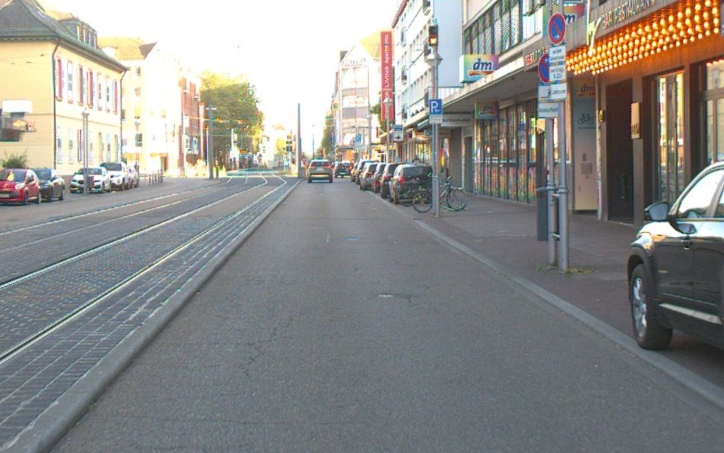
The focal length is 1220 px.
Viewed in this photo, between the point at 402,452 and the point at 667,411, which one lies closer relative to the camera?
the point at 402,452

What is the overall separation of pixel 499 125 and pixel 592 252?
26.0 meters

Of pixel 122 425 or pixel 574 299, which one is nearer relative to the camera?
pixel 122 425

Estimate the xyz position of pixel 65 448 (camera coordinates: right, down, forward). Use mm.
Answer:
(-1551, 1106, 6438)

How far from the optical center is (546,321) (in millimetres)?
11845

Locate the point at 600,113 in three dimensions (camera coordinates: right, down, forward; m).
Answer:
(5.72, -2.60, 29.23)

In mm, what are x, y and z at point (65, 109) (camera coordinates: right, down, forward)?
(-18944, -7131, 77575)

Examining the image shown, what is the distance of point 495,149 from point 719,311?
39.7 metres

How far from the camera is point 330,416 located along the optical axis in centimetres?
741

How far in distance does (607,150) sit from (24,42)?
53.3 meters

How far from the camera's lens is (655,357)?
32.0 ft

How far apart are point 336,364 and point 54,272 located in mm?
8219

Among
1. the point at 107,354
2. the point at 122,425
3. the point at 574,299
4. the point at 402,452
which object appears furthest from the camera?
the point at 574,299

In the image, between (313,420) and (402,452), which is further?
(313,420)

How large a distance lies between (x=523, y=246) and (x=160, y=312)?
35.6 feet

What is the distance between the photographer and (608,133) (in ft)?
93.6

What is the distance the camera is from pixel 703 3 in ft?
54.5

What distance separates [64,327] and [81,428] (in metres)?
4.03

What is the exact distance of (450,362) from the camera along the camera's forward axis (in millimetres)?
9428

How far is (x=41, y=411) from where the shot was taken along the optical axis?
7120mm

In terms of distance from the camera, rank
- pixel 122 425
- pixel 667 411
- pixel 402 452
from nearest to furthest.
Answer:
1. pixel 402 452
2. pixel 122 425
3. pixel 667 411

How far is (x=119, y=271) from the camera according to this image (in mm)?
16255

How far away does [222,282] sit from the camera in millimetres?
15421
